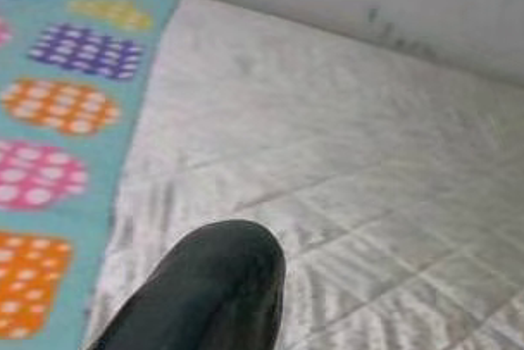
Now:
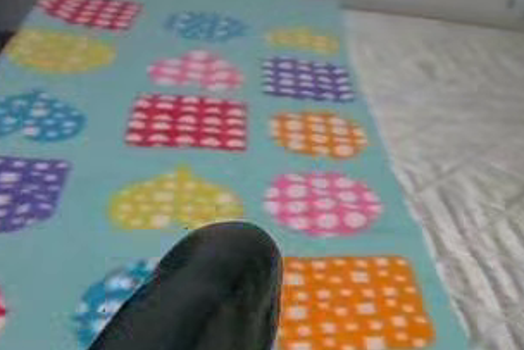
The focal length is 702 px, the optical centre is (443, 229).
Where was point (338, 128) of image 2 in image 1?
[91, 104]
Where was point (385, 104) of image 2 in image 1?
[165, 89]
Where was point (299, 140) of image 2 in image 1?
[31, 108]
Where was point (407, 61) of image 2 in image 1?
[225, 52]
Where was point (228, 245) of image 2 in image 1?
on the gripper
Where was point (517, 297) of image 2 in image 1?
hidden
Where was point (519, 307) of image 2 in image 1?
hidden
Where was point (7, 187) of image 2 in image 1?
out of view
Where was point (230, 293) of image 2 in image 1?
on the gripper
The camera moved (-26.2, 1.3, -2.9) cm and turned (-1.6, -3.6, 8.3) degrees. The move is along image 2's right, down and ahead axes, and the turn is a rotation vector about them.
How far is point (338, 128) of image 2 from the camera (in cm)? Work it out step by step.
Same point in image 1: (91, 104)
Lens distortion: small
Without the rotation = (91, 104) rotated by (1.6, 3.6, -8.3) degrees = (128, 136)
Disparity in x = 128 − 338 = -210 px
Pixels from centre = 128 − 443 = -315 px
Depth = (focal length × move right − pixels from centre × move ahead) ÷ disparity = (702 × (-26.2) − (-315) × (-2.9)) ÷ (-210) = (-18392.4 − 913.5) ÷ (-210) = -19305.9 ÷ (-210) = 91.9 cm
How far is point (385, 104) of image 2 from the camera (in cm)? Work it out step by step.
Same point in image 1: (165, 89)
Lens distortion: small
Without the rotation = (165, 89) rotated by (1.6, 3.6, -8.3) degrees = (195, 110)
Disparity in x = 195 − 385 = -190 px
Pixels from centre = 195 − 443 = -248 px
Depth = (focal length × move right − pixels from centre × move ahead) ÷ disparity = (702 × (-26.2) − (-248) × (-2.9)) ÷ (-190) = (-18392.4 − 719.2) ÷ (-190) = -19111.6 ÷ (-190) = 100.6 cm
